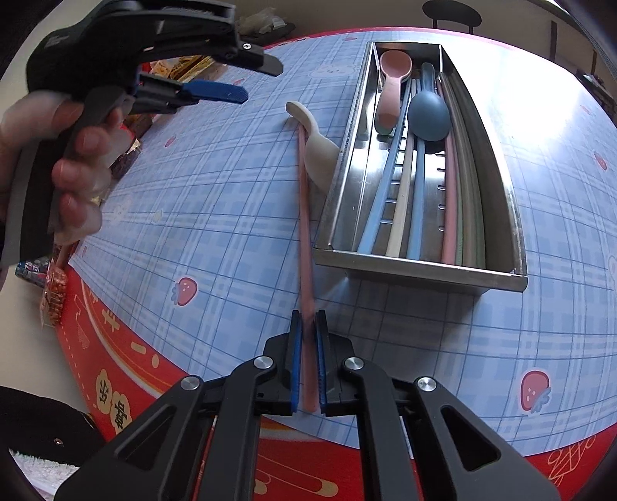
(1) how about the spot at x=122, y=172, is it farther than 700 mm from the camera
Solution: No
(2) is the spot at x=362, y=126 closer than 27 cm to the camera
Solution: Yes
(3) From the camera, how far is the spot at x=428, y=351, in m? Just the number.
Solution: 0.105
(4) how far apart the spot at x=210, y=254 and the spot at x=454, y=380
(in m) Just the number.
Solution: 0.187
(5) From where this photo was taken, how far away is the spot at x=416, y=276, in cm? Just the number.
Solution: 8.5
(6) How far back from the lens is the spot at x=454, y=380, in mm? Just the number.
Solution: 93
